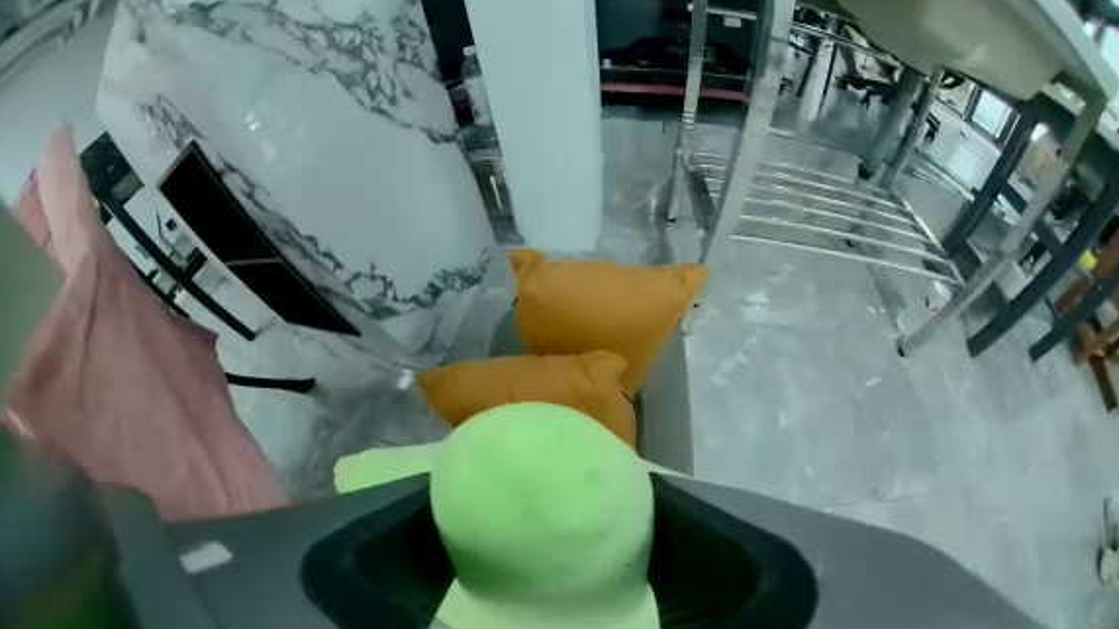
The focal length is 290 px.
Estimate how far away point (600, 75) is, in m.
0.62
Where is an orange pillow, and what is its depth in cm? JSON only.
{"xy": [577, 308], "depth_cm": 27.2}
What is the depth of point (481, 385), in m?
0.24
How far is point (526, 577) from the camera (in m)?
0.06
